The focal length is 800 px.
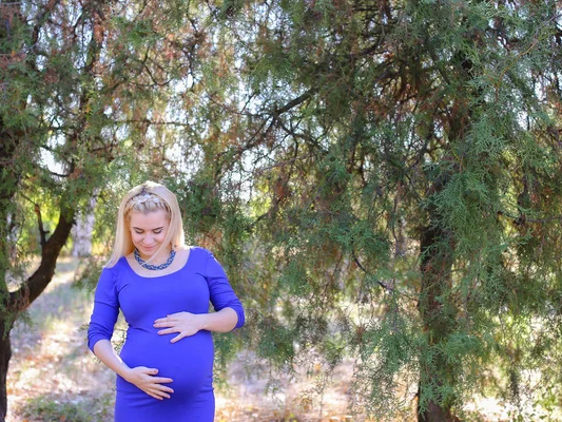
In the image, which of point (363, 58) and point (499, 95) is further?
point (363, 58)

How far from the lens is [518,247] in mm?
4755

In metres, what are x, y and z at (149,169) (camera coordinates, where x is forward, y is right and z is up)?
(5.12, -0.84, 0.27)

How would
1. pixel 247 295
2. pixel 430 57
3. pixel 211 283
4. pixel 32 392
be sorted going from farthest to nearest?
1. pixel 32 392
2. pixel 247 295
3. pixel 430 57
4. pixel 211 283

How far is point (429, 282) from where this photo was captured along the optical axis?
447cm

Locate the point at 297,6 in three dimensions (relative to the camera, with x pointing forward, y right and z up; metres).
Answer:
(4.25, 0.09, 1.09)

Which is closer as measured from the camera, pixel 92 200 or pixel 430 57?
pixel 430 57

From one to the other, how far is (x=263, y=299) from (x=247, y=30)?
1.89 meters

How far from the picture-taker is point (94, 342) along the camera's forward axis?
114 inches

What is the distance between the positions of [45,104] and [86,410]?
418 centimetres

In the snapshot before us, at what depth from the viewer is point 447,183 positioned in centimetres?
406

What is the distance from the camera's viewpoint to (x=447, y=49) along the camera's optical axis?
4.38m

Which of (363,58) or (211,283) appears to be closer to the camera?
(211,283)

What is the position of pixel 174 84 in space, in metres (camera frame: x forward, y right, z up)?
(5.48, -0.73, 0.86)

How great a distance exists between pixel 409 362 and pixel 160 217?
5.88 ft

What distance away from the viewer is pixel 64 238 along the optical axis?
21.0 feet

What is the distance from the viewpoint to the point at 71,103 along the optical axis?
5.48m

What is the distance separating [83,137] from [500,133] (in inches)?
109

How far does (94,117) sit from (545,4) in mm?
2855

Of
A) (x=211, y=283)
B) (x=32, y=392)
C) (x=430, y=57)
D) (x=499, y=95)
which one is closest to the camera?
(x=211, y=283)

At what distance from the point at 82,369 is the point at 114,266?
26.4 ft

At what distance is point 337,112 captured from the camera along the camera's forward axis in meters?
4.85

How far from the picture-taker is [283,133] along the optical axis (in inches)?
203
